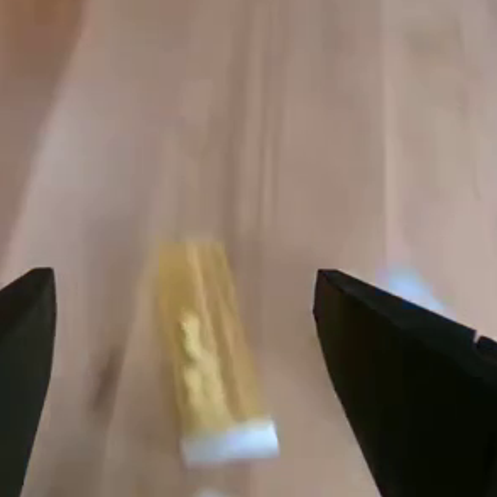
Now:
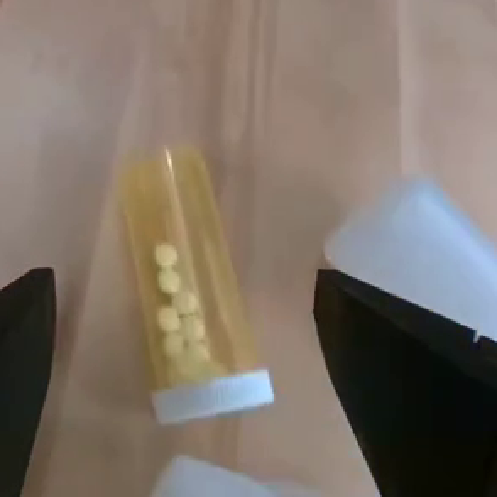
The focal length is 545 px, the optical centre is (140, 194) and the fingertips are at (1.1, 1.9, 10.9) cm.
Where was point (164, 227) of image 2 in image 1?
[189, 301]
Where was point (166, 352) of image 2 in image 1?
[191, 406]
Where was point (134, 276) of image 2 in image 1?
[165, 343]
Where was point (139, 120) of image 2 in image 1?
[168, 207]
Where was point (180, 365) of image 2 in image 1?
[202, 418]
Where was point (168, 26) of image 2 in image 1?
[192, 122]
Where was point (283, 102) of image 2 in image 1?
[287, 191]
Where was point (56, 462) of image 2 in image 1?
[102, 495]
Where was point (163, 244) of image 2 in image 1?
[188, 312]
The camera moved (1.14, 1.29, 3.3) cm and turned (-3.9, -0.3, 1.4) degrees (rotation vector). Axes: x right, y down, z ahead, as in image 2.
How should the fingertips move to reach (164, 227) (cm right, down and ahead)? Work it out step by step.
Same point in image 1: (189, 301)
Lens distortion: small
With the camera's turn undone = (189, 301) rotated by (3.9, 0.3, -1.4) degrees = (193, 262)
Disparity in y = 262 - 227 = 35 px
Pixels from centre = 262 - 194 = 68 px
Depth = (focal length * move down - pixels from centre * move ahead) / disparity = (545 * 1.29 - 68 * 3.3) / 35 = (703.05 - 224.4) / 35 = 478.65 / 35 = 13.7 cm
Right of the camera = (x - centre x) * depth / focal length = (164 - 140) * 13.7 / 545 = 0.6 cm
Down from the camera = (y - centre y) * depth / focal length = (227 - 194) * 13.7 / 545 = 0.8 cm
From the fingertips = (right, down, depth) - fingertips = (0.6, 0.8, 13.7) - (1.1, 1.9, 10.9) = (-0.5, -1.1, 2.8) cm
If I closed now, would that point be between the fingertips? no
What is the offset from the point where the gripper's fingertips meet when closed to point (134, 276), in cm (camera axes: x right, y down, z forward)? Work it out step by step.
Same point in image 1: (165, 343)
Lens distortion: small
With the camera's turn undone = (165, 343) rotated by (3.9, 0.3, -1.4) degrees = (171, 303)
Disparity in x = 171 - 134 = 37 px
Pixels from centre = 171 - 140 = 31 px
Depth = (focal length * move right - pixels from centre * move ahead) / disparity = (545 * 1.14 - 31 * 3.3) / 37 = (621.3 - 102.3) / 37 = 519 / 37 = 14.0 cm
Right of the camera = (x - centre x) * depth / focal length = (134 - 140) * 14.0 / 545 = -0.2 cm
Down from the camera = (y - centre y) * depth / focal length = (276 - 194) * 14.0 / 545 = 2.1 cm
From the fingertips = (right, down, depth) - fingertips = (-0.2, 2.1, 14.0) - (1.1, 1.9, 10.9) = (-1.3, 0.2, 3.1) cm
If I closed now, would that point be between the fingertips? no
